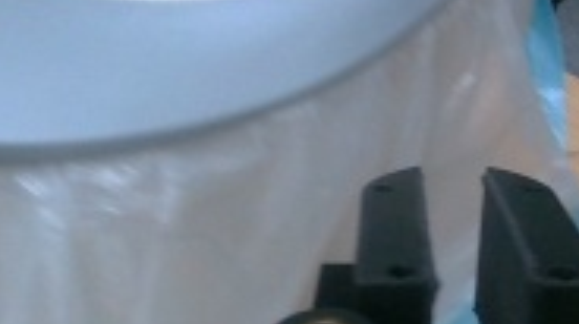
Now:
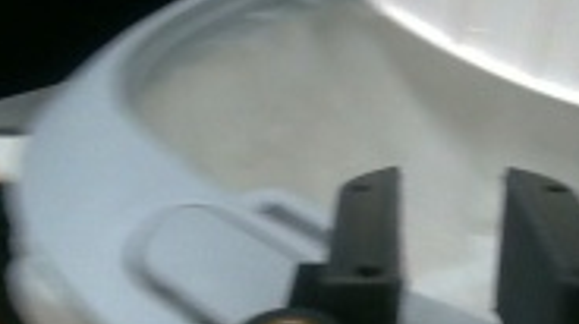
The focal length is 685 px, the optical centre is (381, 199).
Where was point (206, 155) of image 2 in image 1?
out of view
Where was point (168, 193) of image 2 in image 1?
out of view
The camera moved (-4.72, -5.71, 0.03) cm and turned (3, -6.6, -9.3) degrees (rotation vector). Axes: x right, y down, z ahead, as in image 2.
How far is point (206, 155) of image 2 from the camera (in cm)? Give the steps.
Match in image 1: out of view, so can't triangulate
Depth: about 24.6 cm
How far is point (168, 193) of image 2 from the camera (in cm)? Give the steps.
Match in image 1: out of view, so can't triangulate
Depth: about 14.6 cm
